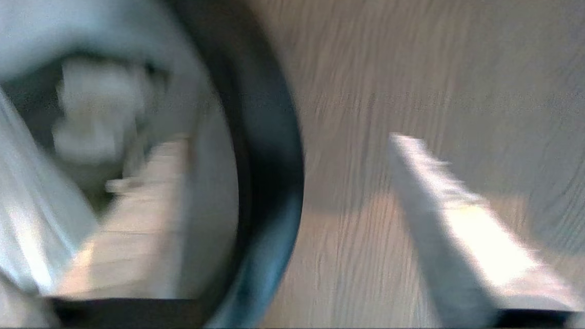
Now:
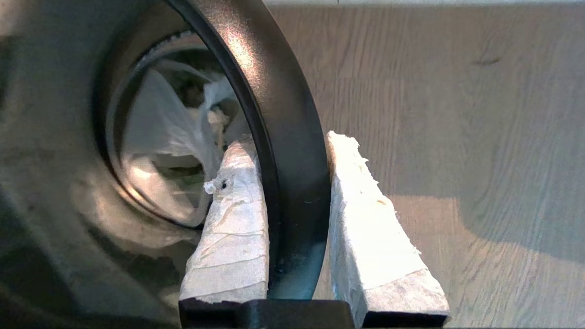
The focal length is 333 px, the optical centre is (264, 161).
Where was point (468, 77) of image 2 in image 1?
[571, 12]
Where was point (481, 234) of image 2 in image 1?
[552, 242]
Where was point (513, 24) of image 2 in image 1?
out of view
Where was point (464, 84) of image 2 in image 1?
[562, 23]
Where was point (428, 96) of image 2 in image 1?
[502, 45]
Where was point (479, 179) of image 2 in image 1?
[561, 170]
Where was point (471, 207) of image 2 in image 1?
[543, 208]
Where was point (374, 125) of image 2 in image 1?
[415, 92]
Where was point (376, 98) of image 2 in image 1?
[420, 49]
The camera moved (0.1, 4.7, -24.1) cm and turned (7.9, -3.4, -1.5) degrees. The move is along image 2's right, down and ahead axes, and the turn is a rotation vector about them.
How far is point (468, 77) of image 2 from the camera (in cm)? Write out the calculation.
In image 1: (571, 12)
Lens distortion: small
Without the rotation = (571, 12) rotated by (-7.9, 3.4, 1.5) degrees = (596, 66)
Disparity in x = 596 − 468 = 128 px
Pixels from centre = 596 − 264 = 332 px
Depth = (focal length × move right − pixels from centre × move ahead) ÷ disparity = (333 × 0.1 − 332 × (-24.1)) ÷ 128 = (33.3 − (-8001.2)) ÷ 128 = 8034.5 ÷ 128 = 62.8 cm
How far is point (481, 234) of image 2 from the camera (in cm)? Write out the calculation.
In image 1: (552, 242)
Lens distortion: small
Without the rotation = (552, 242) rotated by (-7.9, 3.4, 1.5) degrees = (601, 308)
Disparity in x = 601 − 481 = 120 px
Pixels from centre = 601 − 264 = 337 px
Depth = (focal length × move right − pixels from centre × move ahead) ÷ disparity = (333 × 0.1 − 337 × (-24.1)) ÷ 120 = (33.3 − (-8121.7)) ÷ 120 = 8155 ÷ 120 = 68.0 cm
